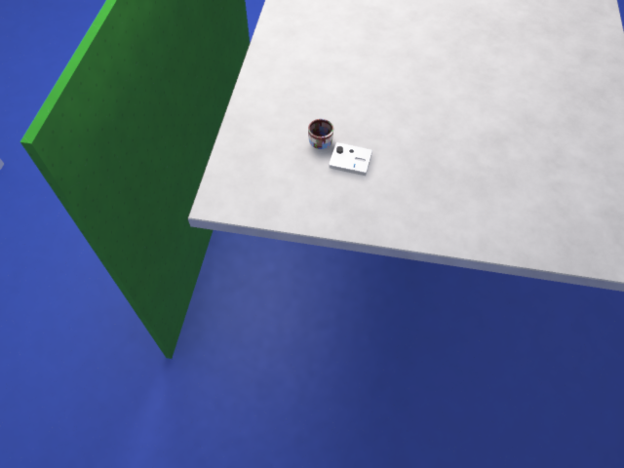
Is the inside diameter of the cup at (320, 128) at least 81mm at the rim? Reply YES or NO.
NO

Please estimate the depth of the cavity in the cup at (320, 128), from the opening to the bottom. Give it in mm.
33

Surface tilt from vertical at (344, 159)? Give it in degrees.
90

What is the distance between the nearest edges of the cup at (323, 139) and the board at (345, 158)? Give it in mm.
10

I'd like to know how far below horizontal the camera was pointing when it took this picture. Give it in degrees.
58

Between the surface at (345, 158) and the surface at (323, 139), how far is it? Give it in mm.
58

